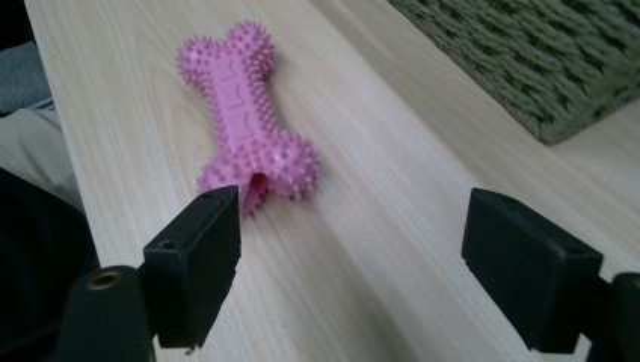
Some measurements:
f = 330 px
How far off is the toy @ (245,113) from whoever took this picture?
6.4 inches
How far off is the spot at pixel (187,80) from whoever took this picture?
7.6 inches
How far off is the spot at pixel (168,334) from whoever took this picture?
2.6 inches
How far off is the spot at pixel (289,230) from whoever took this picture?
6.4 inches
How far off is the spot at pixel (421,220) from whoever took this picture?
6.2 inches
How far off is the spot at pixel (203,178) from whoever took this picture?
5.9 inches
